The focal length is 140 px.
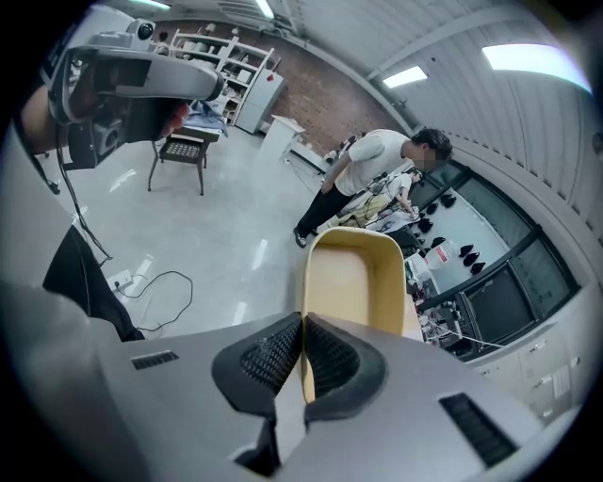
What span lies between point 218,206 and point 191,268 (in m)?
0.838

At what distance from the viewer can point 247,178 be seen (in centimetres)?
219.8

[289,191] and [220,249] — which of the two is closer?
[220,249]

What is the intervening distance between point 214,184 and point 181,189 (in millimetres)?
452

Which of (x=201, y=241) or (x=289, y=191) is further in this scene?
(x=289, y=191)

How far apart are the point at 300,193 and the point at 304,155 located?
7.924ft

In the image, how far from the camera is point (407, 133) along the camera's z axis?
3280mm

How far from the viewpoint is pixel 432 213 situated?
254.8 centimetres

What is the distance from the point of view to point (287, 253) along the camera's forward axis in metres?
1.795

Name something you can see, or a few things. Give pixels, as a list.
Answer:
- container (363, 281)

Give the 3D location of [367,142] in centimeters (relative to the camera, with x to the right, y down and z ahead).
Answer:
(44.6, -69.9, 81.9)

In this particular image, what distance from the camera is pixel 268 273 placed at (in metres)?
1.479

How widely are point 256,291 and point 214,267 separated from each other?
45.5 cm

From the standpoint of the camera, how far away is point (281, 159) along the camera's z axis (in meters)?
3.378

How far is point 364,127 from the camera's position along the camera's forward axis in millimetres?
3549

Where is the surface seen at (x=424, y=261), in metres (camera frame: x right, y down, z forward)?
(1.871, 0.274, 1.816)

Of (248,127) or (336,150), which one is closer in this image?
(248,127)

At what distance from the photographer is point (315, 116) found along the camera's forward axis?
139.01 inches
